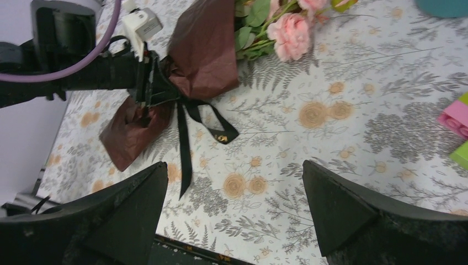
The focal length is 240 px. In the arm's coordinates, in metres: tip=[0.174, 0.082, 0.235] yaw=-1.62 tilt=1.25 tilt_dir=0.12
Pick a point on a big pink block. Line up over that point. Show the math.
Big pink block: at (452, 118)
Going straight down, the gripper lands at: (309, 194)
Gap right in the picture ~ 0.175 m
Gap up in the picture ~ 0.075 m
Picture right, in the arm's axes = (cos(yaw), sin(yaw)) = (cos(-1.62), sin(-1.62)) = (-0.049, -0.999)
Picture up, in the arm's axes = (-sin(yaw), cos(yaw)) = (0.999, -0.049)
Move = gap right * picture right + gap up * picture up = 0.175 * (-0.049, -0.999) + 0.075 * (0.999, -0.049) = (0.066, -0.178) m
Target = tip + move = (0.174, 0.082) + (0.066, -0.178) = (0.240, -0.096) m
Length of the move = sqrt(0.066**2 + (-0.178)**2) = 0.190 m
Lined up to begin with (within 0.02 m)? 0.190 >= 0.02, so no
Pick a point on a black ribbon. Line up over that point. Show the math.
Black ribbon: at (224, 135)
Going straight down, the gripper lands at: (309, 194)
Gap right in the picture ~ -0.139 m
Gap up in the picture ~ 0.110 m
Picture right, in the arm's axes = (cos(yaw), sin(yaw)) = (cos(-1.62), sin(-1.62)) = (-0.049, -0.999)
Picture up, in the arm's axes = (-sin(yaw), cos(yaw)) = (0.999, -0.049)
Move = gap right * picture right + gap up * picture up = -0.139 * (-0.049, -0.999) + 0.110 * (0.999, -0.049) = (0.117, 0.133) m
Target = tip + move = (0.174, 0.082) + (0.117, 0.133) = (0.291, 0.215) m
Length of the move = sqrt(0.117**2 + 0.133**2) = 0.177 m
Lined up to begin with (within 0.02 m)? 0.177 >= 0.02, so no
